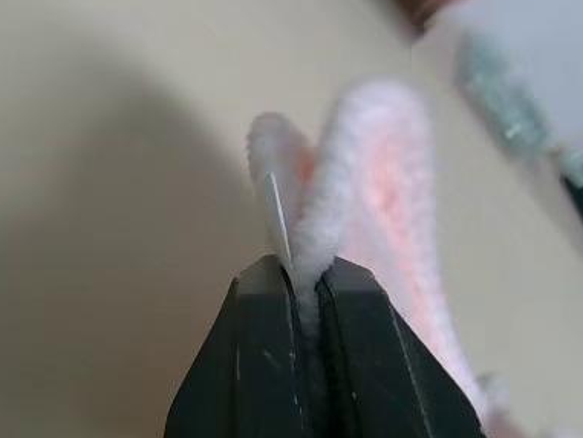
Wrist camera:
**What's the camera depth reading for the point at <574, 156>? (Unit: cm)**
about 86.9 cm

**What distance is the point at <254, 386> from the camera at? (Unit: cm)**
about 6.2 cm

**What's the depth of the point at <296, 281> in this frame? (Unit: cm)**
about 7.8 cm

